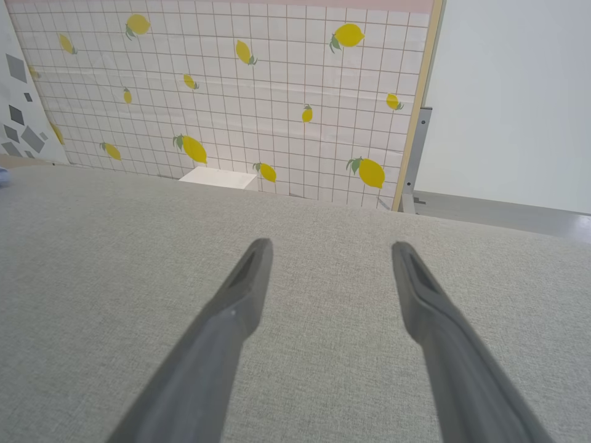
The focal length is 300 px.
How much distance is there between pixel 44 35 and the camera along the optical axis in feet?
3.163

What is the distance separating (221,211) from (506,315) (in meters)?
0.349

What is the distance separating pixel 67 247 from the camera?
13.93 inches

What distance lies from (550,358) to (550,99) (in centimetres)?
91.2

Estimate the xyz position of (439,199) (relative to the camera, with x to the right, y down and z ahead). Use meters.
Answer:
(0.526, -0.081, 1.071)

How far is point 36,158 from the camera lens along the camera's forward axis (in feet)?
4.186

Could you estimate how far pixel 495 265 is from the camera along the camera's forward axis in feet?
1.075

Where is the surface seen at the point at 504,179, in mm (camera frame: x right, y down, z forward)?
(706, -140, 966)

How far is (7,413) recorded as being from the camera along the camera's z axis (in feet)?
0.698

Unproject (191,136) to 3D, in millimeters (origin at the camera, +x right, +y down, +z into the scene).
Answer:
(-332, -276, 1016)

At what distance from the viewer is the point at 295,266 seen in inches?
12.84

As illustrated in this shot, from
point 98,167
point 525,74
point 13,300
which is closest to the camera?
point 13,300

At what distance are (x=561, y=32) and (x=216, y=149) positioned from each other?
1035mm

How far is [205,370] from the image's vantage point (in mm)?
71

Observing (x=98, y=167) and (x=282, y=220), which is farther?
(x=98, y=167)

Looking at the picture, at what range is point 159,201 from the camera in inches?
17.64

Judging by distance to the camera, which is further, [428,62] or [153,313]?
[428,62]

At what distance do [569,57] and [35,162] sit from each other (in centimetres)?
189.4

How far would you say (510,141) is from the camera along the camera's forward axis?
0.900 metres

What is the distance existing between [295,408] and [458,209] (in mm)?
1059

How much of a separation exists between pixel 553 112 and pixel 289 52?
2.575 ft

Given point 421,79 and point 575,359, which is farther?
point 421,79

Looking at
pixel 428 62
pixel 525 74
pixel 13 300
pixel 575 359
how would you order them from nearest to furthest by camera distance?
1. pixel 575 359
2. pixel 13 300
3. pixel 428 62
4. pixel 525 74
